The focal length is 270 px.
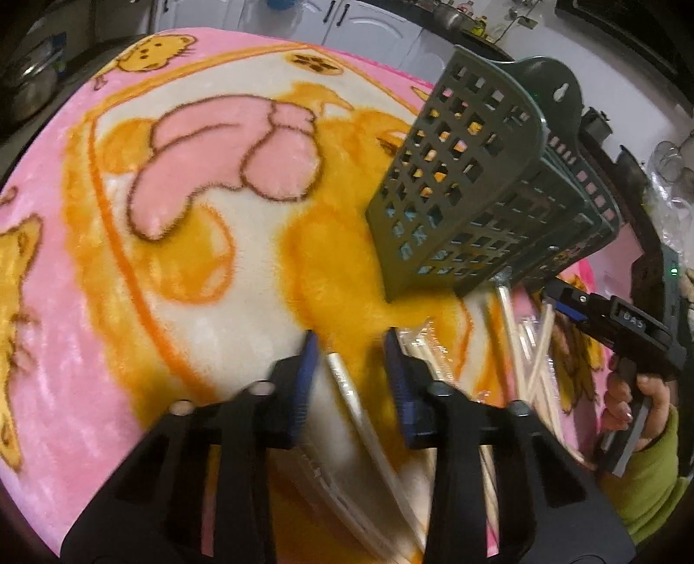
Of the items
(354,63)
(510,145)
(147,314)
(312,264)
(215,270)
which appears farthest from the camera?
(354,63)

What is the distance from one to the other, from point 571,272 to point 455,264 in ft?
1.05

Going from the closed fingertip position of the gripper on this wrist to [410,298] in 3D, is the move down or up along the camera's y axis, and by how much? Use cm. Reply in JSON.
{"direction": "up", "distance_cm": 2.1}

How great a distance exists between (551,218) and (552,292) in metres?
0.13

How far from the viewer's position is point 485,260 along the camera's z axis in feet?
0.45

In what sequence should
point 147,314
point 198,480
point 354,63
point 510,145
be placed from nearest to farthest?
point 198,480
point 510,145
point 147,314
point 354,63

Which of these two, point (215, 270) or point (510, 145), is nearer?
point (510, 145)

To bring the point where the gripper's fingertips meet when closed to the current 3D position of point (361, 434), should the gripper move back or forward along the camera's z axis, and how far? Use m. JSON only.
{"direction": "back", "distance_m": 0.023}

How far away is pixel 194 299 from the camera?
0.360 ft

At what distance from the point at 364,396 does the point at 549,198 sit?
0.12 m

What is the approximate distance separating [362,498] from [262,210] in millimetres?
162

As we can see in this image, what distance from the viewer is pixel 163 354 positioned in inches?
3.66

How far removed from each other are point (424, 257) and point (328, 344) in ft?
0.20

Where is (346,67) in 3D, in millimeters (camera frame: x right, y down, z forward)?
(-1, -330, 329)

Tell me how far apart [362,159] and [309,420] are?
0.19 m

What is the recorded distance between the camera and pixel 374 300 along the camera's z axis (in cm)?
14.6

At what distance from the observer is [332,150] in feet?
0.65

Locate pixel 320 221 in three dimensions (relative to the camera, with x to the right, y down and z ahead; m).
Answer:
(-0.016, -0.033, 0.158)

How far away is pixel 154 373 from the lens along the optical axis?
87 mm

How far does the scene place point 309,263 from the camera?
0.463ft

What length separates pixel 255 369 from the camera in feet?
0.35

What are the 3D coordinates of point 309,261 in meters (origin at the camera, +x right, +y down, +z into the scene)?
(-0.020, -0.008, 0.142)

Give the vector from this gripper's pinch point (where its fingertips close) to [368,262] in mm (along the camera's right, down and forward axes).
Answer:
(13, -43, 26)

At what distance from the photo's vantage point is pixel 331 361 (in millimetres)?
119

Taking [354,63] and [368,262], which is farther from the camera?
[354,63]

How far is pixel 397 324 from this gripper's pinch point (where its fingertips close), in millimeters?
32
